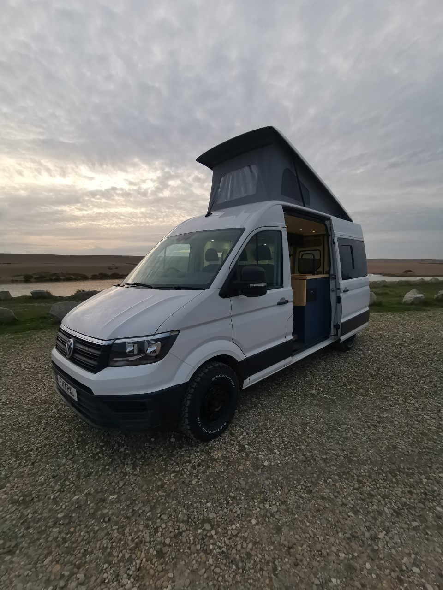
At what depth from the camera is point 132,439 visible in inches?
115

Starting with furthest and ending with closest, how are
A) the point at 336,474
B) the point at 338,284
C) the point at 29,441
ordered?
the point at 338,284 > the point at 29,441 > the point at 336,474

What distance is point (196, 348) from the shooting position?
8.50 ft

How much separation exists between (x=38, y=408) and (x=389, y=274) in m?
41.4

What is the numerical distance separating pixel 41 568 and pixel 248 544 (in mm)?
1331

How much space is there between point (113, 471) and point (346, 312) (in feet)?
14.2

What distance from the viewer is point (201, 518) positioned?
205 cm

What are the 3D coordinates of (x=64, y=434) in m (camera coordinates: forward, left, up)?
(3.08, 1.76, -1.56)

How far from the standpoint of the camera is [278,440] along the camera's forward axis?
2885 millimetres

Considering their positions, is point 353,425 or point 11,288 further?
point 11,288

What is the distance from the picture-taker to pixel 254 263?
10.7 ft

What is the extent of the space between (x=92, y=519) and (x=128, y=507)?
253 mm

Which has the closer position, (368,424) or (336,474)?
(336,474)

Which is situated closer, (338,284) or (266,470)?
(266,470)

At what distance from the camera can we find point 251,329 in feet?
10.4

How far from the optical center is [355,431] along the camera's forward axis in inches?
120

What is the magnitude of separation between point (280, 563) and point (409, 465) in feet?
5.16

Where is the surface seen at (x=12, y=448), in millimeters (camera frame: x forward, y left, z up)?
(2893, 2200, -1613)

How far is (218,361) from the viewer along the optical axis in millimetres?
2902

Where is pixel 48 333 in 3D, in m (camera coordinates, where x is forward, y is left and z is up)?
(7.55, 4.75, -1.06)

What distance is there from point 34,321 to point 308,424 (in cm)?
870

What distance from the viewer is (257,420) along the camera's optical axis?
325 cm

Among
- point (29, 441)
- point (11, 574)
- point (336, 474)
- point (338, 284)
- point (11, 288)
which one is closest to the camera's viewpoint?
point (11, 574)
